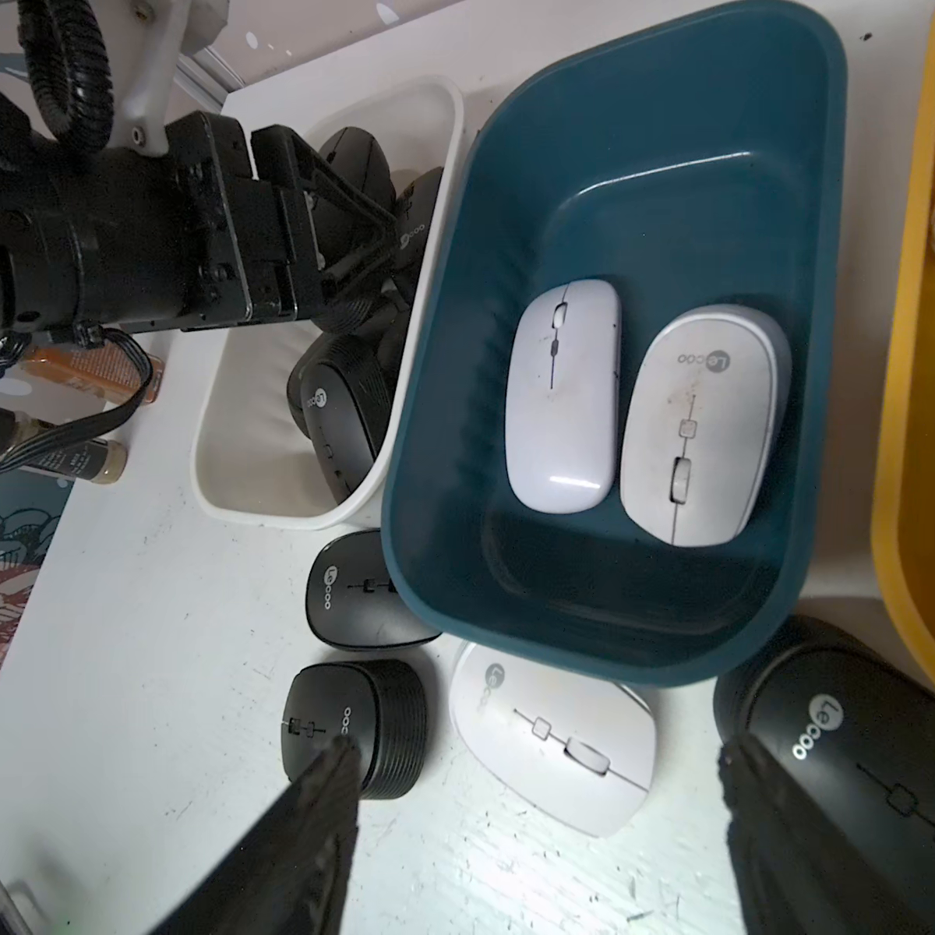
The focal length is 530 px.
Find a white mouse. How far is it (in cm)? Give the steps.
Pixel: (574, 729)
Edge pixels: (453, 716), (653, 774)
Size in pixels = √((653 − 453)² + (774 − 716)²) = 208 px
Real size ≈ 8.4 cm
Depth = focal length × real size ÷ size in pixels = 530 × 8.4 ÷ 208 = 21.4 cm
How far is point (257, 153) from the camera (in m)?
0.20
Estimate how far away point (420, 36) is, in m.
0.44
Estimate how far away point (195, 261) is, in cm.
19.6
